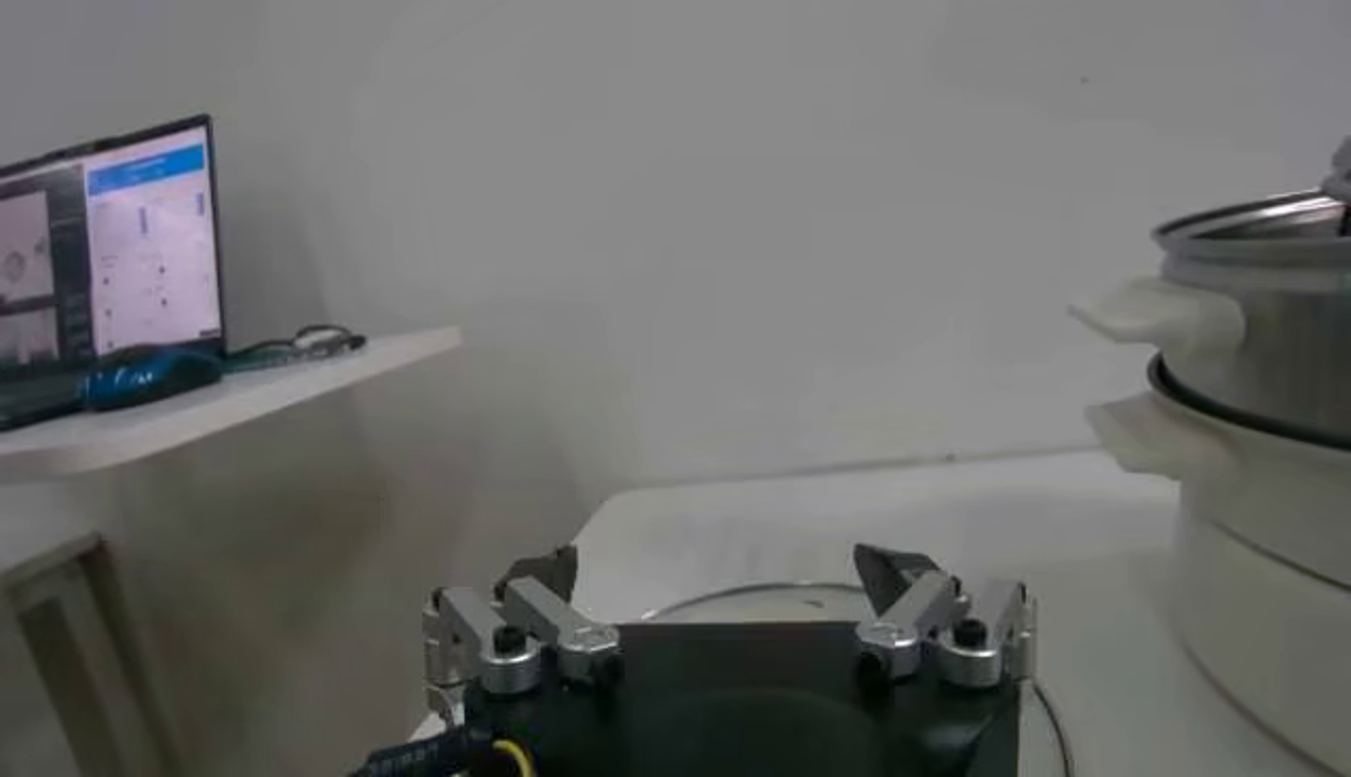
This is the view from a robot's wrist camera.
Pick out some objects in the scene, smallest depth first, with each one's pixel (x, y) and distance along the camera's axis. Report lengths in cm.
1. white electric steamer pot: [1246, 313], 26.8 cm
2. white wall shelf: [77, 444], 34.6 cm
3. blue computer mouse: [142, 374], 45.6 cm
4. laptop: [110, 243], 72.5 cm

